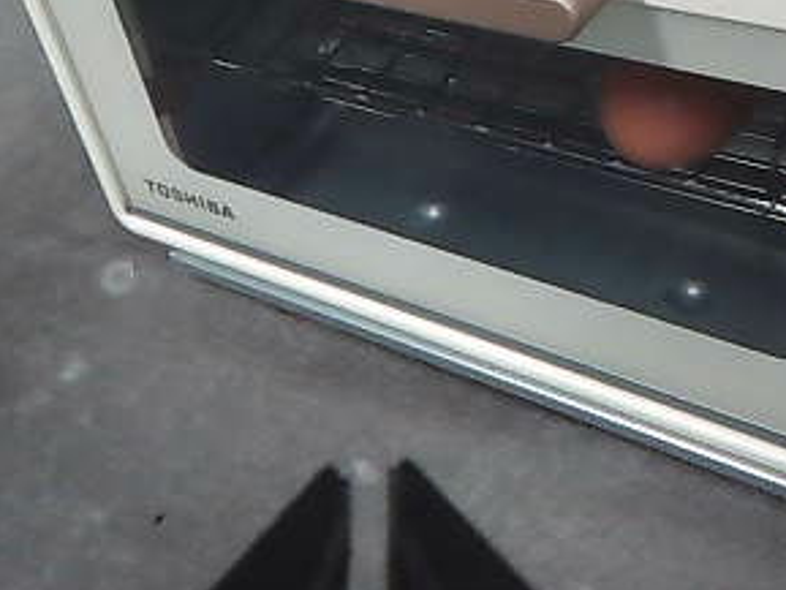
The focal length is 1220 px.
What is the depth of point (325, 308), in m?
0.429
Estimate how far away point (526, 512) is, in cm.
38.0
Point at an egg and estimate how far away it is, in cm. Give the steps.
Location: (670, 118)
Edges: (599, 105), (732, 135)
Size in the image = sqrt((732 - 599)^2 + (135 - 105)^2) = 136 px
Real size: about 3.8 cm
Depth = focal length * real size / size in the image = 1220 * 3.8 / 136 = 34.1 cm
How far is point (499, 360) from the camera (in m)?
0.388
